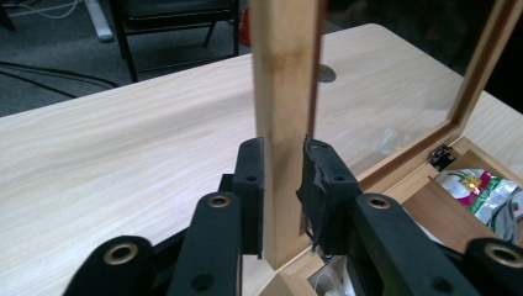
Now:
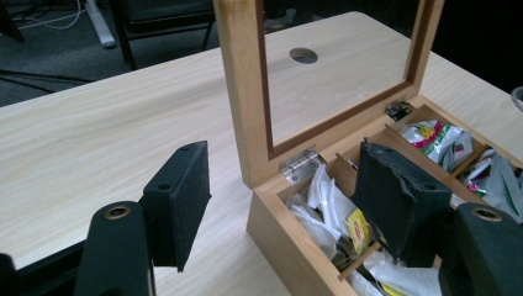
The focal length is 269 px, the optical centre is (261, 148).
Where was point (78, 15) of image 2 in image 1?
[74, 5]
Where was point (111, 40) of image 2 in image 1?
[108, 33]
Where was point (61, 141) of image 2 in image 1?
[39, 172]
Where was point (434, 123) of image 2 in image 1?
[480, 173]
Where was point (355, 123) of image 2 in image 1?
[397, 177]
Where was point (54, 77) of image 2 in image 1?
[47, 69]
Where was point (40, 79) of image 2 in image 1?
[30, 71]
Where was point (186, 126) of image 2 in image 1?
[189, 156]
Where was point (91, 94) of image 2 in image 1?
[80, 112]
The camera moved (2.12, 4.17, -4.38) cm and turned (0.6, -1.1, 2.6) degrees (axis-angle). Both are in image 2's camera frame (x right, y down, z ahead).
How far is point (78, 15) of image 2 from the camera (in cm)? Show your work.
Match in image 1: (74, 5)
Lens distortion: small
With the camera's turn undone = (74, 5) rotated by (-0.6, 1.1, -2.6) degrees = (76, 19)
Parallax in y = 19 - 15 = 4 px, too small to triangulate
Depth ≈ 159.1 cm
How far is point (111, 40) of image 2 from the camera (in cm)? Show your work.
Match in image 1: (108, 33)
Lens distortion: small
With the camera's turn undone = (108, 33) rotated by (-0.6, 1.1, -2.6) degrees = (110, 44)
Parallax in y = 44 - 40 = 4 px, too small to triangulate
Depth ≈ 141.9 cm
